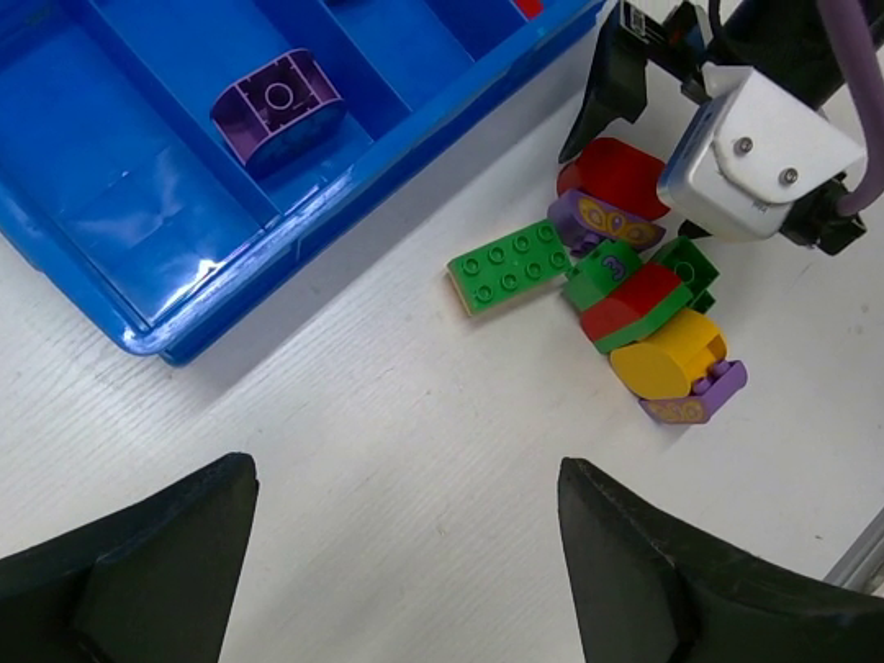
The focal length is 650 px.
Without touching the camera, which way should the red lego at pixel 614,172 be moved sideways so that it's centred horizontally in the frame?
Answer:
left
In the photo, do the fingertips sit to the right or to the left of the small green studded plastic brick at pixel 516,262?
Answer:
left
If I jog the gripper right, will it be heading away from the green lego at pixel 680,254? Yes or no?
Answer:
No
Which way must the blue tray at pixel 63,110 move to reach the red lego at pixel 614,172, left or right?
Answer:
right
Is advancing the gripper 40 centimeters enough to take its fingertips past the red lego at pixel 614,172? Yes or no?
Answer:
Yes
in the photo, does the blue tray at pixel 63,110 have to go down or up to get to the green lego at pixel 680,254?
Answer:
down
